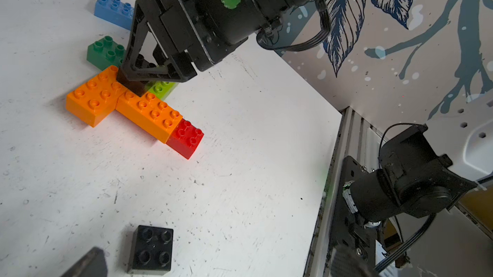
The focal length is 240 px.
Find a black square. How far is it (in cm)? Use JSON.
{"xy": [151, 258], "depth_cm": 18.7}
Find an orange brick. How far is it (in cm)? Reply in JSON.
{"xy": [92, 99], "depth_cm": 22.4}
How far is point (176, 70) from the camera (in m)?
0.188
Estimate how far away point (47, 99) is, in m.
0.243
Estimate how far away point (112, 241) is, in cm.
20.2
